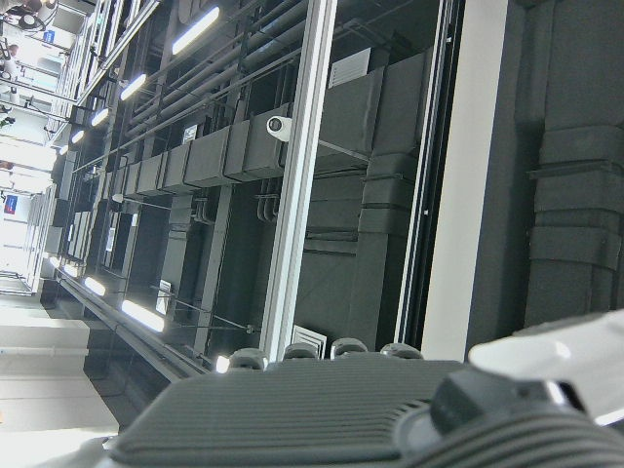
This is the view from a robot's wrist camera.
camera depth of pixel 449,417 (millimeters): 88
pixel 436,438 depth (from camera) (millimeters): 89
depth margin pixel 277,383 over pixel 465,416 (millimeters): 29
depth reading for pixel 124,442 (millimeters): 93
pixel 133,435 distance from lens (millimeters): 95
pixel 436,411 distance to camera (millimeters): 93
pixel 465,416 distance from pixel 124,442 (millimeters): 70
